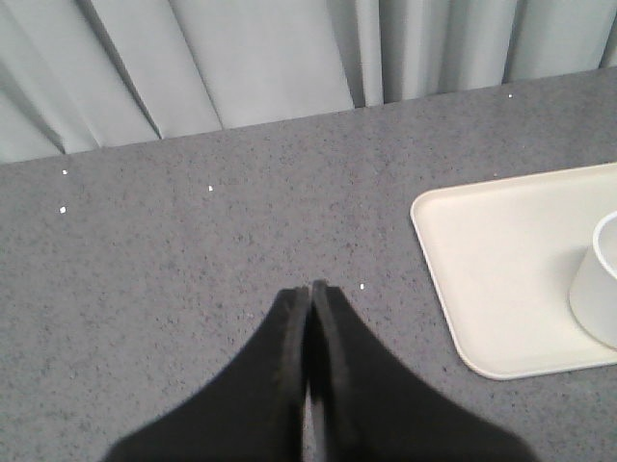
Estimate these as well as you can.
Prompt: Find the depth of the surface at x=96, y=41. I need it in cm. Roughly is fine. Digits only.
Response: 57

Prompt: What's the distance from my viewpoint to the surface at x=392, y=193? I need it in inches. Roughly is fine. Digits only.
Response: 22

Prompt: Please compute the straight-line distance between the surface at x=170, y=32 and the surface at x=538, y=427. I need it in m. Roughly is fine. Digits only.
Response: 0.54

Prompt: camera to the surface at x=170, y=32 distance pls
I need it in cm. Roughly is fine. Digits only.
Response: 56

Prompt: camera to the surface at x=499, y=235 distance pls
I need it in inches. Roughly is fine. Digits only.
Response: 19

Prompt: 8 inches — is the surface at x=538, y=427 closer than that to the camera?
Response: no

